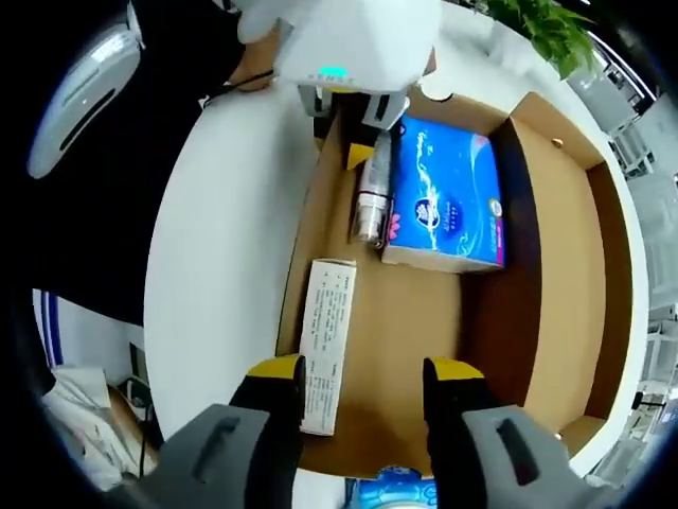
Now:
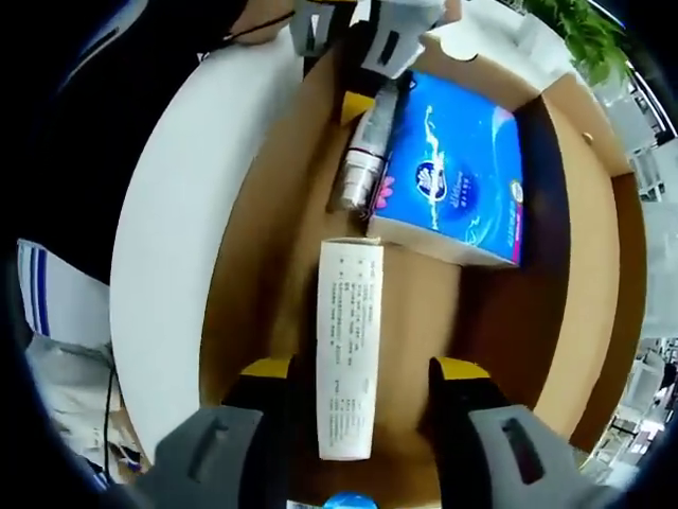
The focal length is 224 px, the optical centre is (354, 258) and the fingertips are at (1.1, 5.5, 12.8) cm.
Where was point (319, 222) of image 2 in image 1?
[341, 252]
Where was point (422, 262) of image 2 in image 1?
[427, 275]
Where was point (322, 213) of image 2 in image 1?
[343, 245]
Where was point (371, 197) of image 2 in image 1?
[382, 230]
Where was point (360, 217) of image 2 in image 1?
[375, 246]
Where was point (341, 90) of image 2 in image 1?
[346, 142]
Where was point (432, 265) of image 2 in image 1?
[436, 276]
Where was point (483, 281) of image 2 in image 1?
[480, 283]
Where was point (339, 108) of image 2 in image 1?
[346, 157]
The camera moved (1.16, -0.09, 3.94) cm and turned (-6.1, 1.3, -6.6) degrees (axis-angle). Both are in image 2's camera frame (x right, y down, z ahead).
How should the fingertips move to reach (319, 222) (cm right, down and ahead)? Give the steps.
Same point in image 1: (341, 252)
Lens distortion: small
With the camera's turn undone = (341, 252) rotated by (6.1, -1.3, 6.6) degrees = (338, 226)
Disparity in x = 338 - 319 = 19 px
Pixels from centre = 338 - 354 = -16 px
Depth = (focal length × move right - pixels from centre × move ahead) / disparity = (224 × 1.16 - (-16) × 3.94) / 19 = (259.84 - (-63.04)) / 19 = 322.88 / 19 = 17.0 cm
Right of the camera = (x - centre x) × depth / focal length = (319 - 354) × 17.0 / 224 = -2.7 cm
Down from the camera = (y - centre y) × depth / focal length = (222 - 258) × 17.0 / 224 = -2.7 cm
From the fingertips = (right, down, depth) - fingertips = (-2.7, -2.7, 17.0) - (1.1, 5.5, 12.8) = (-3.8, -8.2, 4.2) cm
Between the fingers? no
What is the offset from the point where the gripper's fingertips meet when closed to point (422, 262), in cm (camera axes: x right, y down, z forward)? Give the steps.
Same point in image 1: (427, 275)
Lens distortion: small
With the camera's turn undone = (427, 275) rotated by (6.1, -1.3, 6.6) degrees = (420, 259)
Disparity in y = 259 - 262 = -3 px, too small to triangulate
Estimated depth ≈ 16.3 cm
Right of the camera ≈ 5.1 cm
Down from the camera ≈ 0.3 cm
From the fingertips = (right, down, depth) - fingertips = (5.1, 0.3, 16.3) - (1.1, 5.5, 12.8) = (4.0, -5.2, 3.5) cm
Between the fingers? no
